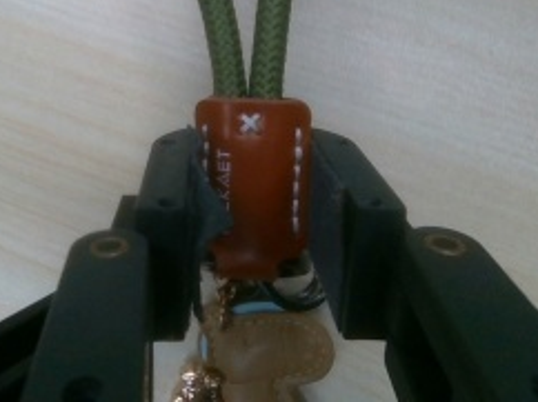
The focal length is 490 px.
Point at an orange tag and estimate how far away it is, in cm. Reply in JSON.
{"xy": [254, 129], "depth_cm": 8.2}
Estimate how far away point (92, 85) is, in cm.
14.2
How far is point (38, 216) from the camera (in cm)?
14.3
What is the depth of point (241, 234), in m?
0.09
